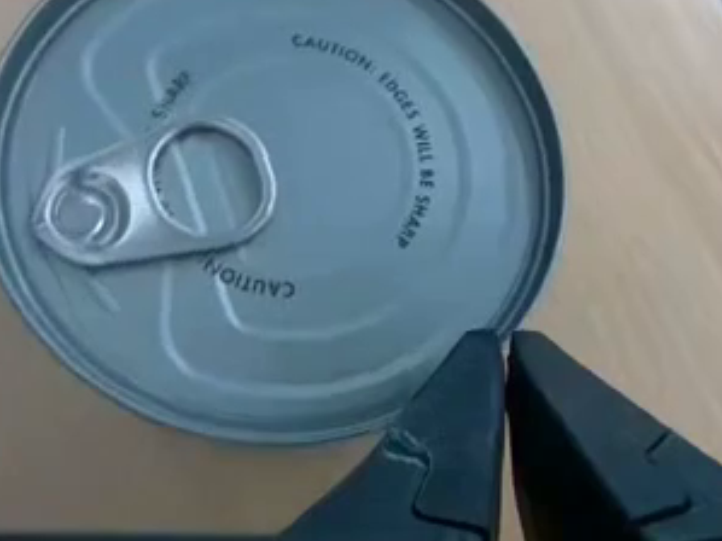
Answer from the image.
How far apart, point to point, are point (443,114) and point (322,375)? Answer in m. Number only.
0.050

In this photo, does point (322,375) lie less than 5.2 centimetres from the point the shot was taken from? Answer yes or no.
No.

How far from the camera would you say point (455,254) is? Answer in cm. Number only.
13.4

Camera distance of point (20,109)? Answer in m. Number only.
0.133

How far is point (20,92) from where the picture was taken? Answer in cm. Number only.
13.4

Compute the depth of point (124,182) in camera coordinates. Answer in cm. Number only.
13.2

